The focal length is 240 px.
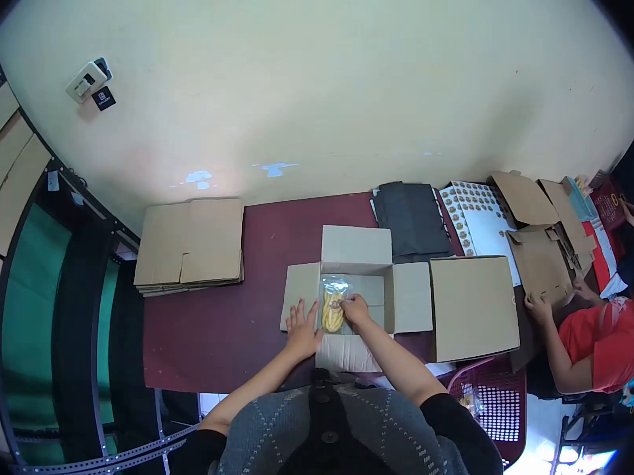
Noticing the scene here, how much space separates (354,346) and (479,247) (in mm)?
617

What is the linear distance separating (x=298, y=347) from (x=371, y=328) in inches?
6.69

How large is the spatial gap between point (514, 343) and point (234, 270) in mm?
883

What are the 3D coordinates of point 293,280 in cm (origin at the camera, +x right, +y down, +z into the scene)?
(-6.4, 11.7, 66.0)

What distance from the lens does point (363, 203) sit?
34.72 inches

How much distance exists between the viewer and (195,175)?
0.707 m

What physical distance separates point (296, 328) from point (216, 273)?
0.932ft

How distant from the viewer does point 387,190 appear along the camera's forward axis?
0.885 meters

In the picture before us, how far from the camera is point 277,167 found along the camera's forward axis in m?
0.764

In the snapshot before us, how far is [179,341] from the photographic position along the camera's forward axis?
63.0cm

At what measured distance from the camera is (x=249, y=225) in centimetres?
83.5

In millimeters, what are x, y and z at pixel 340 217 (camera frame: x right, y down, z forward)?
(81, -69, 841)

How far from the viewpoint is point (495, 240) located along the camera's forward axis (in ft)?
2.604

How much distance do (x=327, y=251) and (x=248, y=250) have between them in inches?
11.34

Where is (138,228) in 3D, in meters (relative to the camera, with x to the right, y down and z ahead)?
(-0.673, -0.036, 0.738)

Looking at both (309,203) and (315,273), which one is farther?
(309,203)

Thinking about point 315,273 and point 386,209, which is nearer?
point 315,273

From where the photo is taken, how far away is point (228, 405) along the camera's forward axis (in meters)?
0.342

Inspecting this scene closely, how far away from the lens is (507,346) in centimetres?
49.9

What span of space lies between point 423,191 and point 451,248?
0.242m
